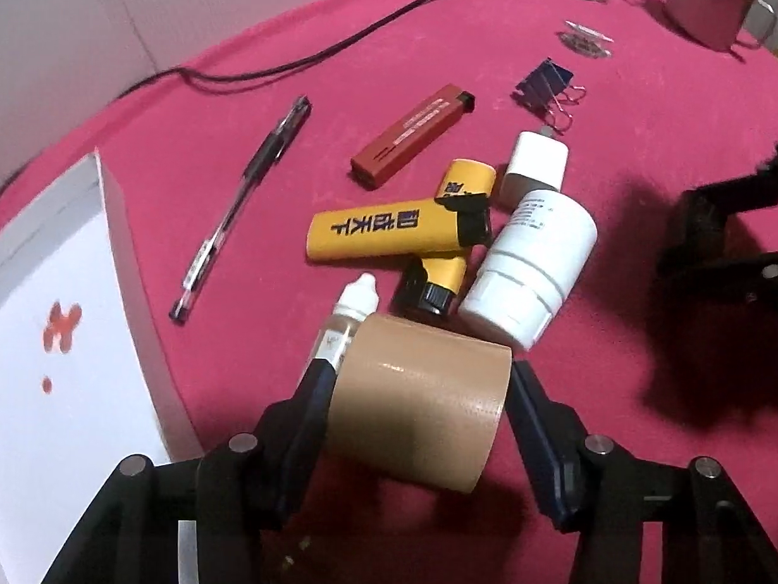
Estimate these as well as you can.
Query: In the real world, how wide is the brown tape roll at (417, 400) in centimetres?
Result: 4.7
